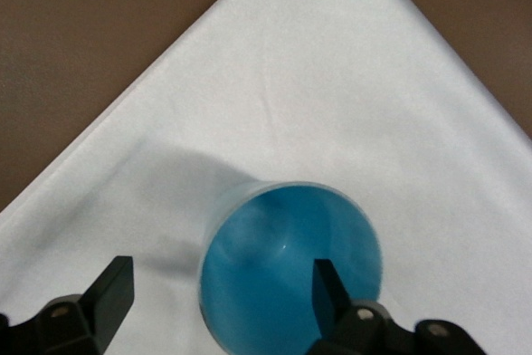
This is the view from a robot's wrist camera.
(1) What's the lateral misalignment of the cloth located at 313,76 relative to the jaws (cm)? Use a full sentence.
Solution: Laterally, the cloth located at 313,76 lies away from the gripper tips by 5.4 centimeters right.
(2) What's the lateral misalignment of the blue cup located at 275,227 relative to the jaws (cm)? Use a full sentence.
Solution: Laterally, the blue cup located at 275,227 lies away from the gripper tips by 2.9 centimeters right.
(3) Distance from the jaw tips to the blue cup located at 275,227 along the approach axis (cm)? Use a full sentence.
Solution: Projected onto the approach axis, the distance from the fingertips to the blue cup located at 275,227 comes to 5.5 centimeters.
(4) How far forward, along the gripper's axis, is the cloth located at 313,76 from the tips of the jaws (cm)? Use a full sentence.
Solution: Along the gripper's pointing direction, the cloth located at 313,76 lies ahead of the fingertips by 6.8 centimeters.
